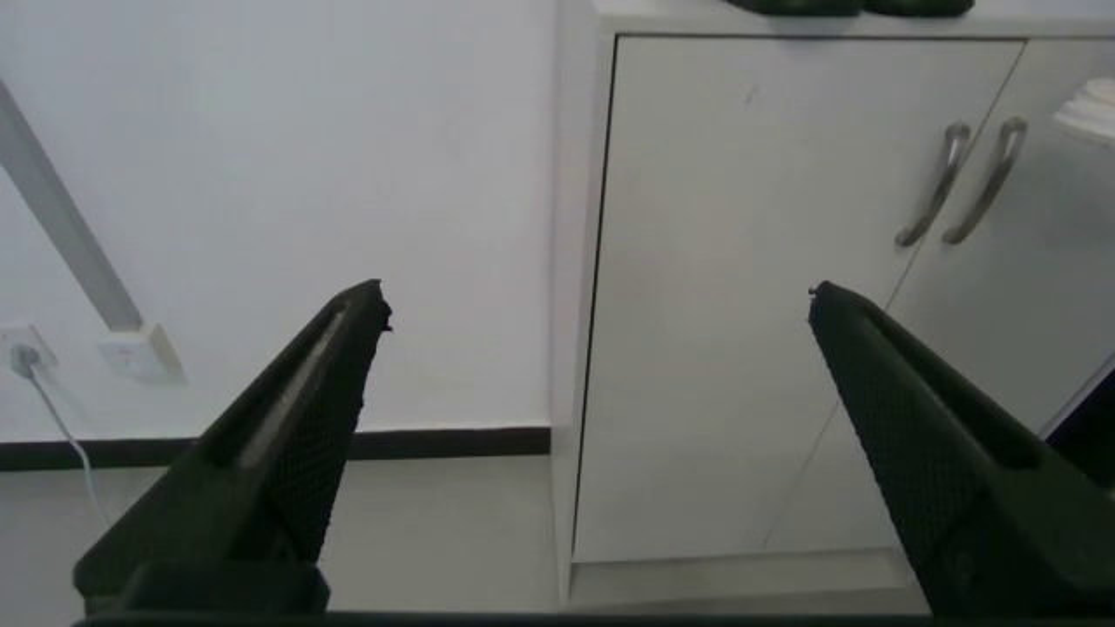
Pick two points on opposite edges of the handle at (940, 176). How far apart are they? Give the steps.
Actual size ≈ 7.9 cm
Edge pixels: (907, 246), (965, 125)
Size in the image = √((965 - 907)² + (246 - 125)²) = 134 px
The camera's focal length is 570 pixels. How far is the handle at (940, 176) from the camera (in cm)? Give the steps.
Depth = focal length · actual size / size in the image = 570 · 7.9 / 134 = 33.6 cm
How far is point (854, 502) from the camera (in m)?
0.602
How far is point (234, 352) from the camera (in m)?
0.706
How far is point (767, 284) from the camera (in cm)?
39.0
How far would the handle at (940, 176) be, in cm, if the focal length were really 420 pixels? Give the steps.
Depth = focal length · actual size / size in the image = 420 · 7.9 / 134 = 24.8 cm
